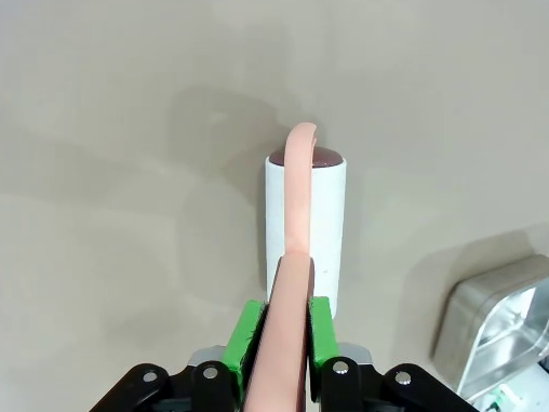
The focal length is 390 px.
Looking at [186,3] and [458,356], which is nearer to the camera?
[186,3]

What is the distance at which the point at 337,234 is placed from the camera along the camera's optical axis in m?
0.20

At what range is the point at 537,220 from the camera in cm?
36.5

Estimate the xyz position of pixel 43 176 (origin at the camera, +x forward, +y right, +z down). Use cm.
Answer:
(18.8, -12.5, -1.7)

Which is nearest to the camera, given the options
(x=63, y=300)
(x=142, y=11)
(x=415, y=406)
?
(x=415, y=406)

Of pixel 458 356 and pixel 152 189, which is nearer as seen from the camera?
pixel 152 189

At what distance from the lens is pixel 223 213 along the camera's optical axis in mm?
234

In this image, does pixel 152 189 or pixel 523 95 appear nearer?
pixel 152 189

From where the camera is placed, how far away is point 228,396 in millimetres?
94

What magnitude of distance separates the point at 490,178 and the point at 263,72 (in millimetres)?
225

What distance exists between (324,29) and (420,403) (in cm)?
20.3

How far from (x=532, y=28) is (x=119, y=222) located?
371mm

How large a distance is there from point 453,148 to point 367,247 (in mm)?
103

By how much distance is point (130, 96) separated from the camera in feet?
0.63

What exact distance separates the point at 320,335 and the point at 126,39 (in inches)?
6.64

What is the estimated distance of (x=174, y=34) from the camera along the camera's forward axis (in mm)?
189

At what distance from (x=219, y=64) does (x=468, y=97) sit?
194mm

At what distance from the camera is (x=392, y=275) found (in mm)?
302

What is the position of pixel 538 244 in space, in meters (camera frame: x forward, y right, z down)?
(0.382, 0.306, 0.043)

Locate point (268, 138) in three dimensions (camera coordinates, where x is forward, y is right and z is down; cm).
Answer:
(22.8, -0.4, -3.9)

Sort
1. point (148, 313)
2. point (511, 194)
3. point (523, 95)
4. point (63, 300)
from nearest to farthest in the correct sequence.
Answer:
point (63, 300)
point (148, 313)
point (523, 95)
point (511, 194)

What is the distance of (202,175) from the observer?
0.726ft

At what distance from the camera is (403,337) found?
1.103 feet
